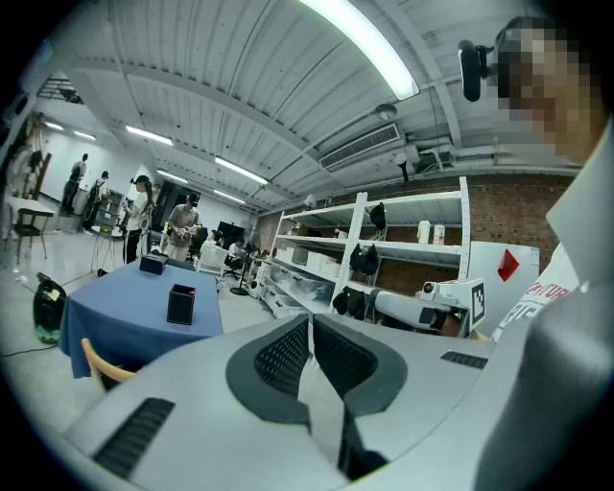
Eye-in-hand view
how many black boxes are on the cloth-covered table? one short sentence There are two black boxes on the table.
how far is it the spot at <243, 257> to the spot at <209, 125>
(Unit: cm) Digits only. 321
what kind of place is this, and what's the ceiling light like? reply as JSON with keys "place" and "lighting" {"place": "indoor lab or workshop", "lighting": "long fluorescent-style ceiling lights"}
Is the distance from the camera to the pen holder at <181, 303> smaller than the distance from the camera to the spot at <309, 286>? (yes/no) Yes.
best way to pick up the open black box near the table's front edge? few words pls grip opposite sides, keep it upright
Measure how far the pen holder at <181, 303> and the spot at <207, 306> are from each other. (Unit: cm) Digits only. 23
